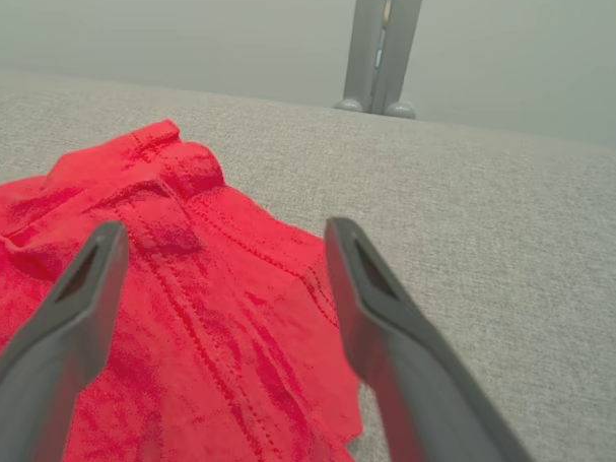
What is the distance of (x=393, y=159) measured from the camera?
32.9cm

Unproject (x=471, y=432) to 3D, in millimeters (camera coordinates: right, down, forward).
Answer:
(20, 25, 69)

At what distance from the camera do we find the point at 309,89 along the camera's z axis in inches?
26.73

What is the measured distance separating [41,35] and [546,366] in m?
0.750

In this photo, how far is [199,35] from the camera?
2.124ft

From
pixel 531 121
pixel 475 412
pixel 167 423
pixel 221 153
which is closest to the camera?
pixel 475 412

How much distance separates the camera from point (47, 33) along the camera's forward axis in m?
0.670

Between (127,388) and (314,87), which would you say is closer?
(127,388)

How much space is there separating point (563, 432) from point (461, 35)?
1.714ft

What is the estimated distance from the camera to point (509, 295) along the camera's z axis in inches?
9.58

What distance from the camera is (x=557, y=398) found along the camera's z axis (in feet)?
0.680

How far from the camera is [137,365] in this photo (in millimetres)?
153

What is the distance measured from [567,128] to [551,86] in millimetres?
61

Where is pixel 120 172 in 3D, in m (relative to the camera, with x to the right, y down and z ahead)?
(-0.071, -0.022, 0.181)

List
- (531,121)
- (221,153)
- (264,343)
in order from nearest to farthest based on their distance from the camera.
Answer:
(264,343) < (221,153) < (531,121)

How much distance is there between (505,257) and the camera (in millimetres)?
263

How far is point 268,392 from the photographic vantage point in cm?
15.7

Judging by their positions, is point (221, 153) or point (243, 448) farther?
point (221, 153)

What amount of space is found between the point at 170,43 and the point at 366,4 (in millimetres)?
262

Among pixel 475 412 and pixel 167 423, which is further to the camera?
pixel 167 423

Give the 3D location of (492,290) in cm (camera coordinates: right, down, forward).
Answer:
(8.0, 2.6, 24.4)

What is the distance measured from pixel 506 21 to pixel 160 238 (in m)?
0.563

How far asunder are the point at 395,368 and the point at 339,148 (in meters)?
0.265
